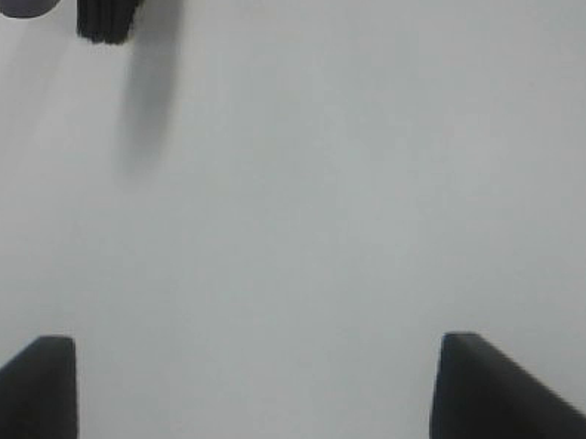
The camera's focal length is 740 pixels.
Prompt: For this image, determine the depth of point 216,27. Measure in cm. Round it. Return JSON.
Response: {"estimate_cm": 51}

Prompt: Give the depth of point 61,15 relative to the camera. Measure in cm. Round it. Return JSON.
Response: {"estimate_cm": 51}

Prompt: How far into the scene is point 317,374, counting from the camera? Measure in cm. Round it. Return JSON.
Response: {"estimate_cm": 36}

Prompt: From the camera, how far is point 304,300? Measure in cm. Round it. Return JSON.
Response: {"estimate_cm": 39}

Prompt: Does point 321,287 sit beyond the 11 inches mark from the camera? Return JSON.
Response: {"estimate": true}

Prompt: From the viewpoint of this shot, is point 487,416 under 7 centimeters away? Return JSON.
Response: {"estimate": false}

